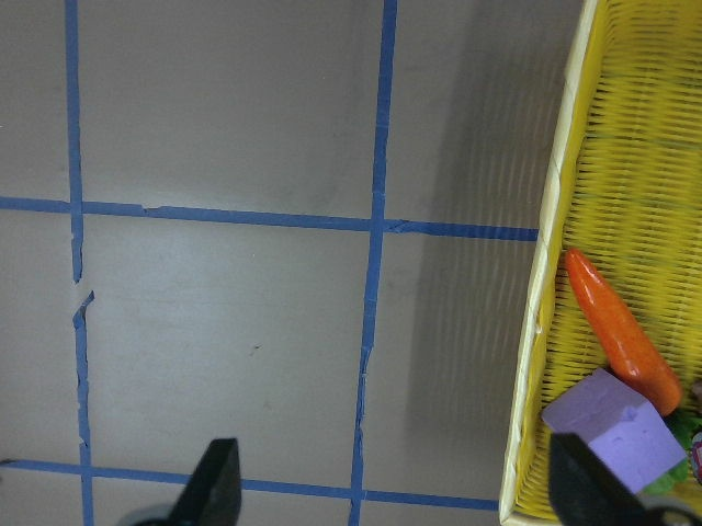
Length of the straight line joining the point at (610, 416) and the point at (74, 68) in millimeters? 475 mm
Could you estimate how far the point at (74, 68) is from the camera in millimeters? 392 mm
In this photo, does the point at (610, 416) lie less than 870 mm from the point the shot was taken from? Return a boolean. true
What depth does the camera see the point at (263, 105) at in millimeters? 390 mm
Give the depth of the point at (138, 115) relative to the camera. Answer in millimeters. 396 mm
I'd like the distance from the camera to the point at (385, 382). Answer in millimeters. 426 mm
Distance from the point at (138, 115) to the point at (72, 52) in millimeters? 68 mm
